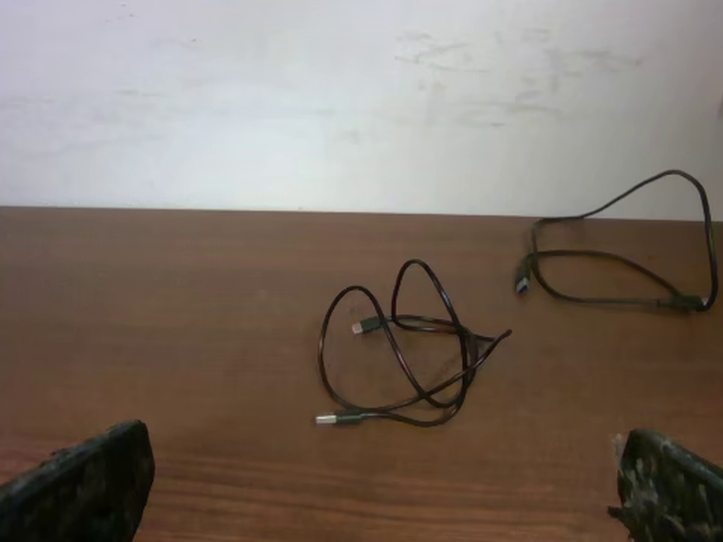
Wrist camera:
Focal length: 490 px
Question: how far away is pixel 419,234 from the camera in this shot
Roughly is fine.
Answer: About 57 centimetres

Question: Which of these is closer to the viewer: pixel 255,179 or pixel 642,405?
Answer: Pixel 642,405

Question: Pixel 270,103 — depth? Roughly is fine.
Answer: About 58 centimetres

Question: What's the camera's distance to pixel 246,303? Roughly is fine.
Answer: About 45 centimetres

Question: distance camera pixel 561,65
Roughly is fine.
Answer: About 52 centimetres

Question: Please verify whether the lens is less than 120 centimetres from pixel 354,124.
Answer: Yep

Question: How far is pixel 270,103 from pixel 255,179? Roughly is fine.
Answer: About 10 centimetres

